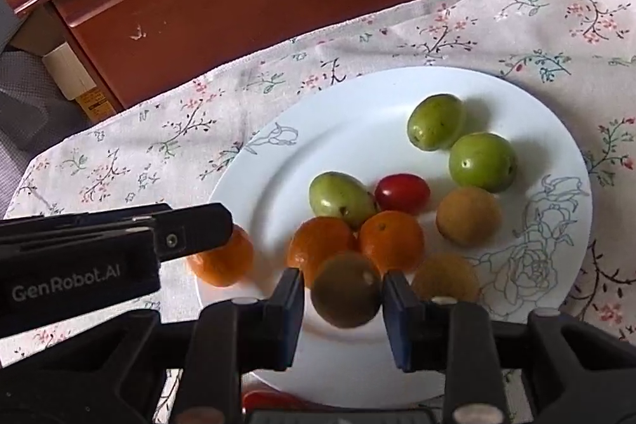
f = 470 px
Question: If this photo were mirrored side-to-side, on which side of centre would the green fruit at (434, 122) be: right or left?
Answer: Left.

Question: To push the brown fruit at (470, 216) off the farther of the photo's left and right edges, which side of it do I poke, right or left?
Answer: Right.

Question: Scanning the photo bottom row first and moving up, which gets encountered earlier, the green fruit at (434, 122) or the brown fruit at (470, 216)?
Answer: The brown fruit.

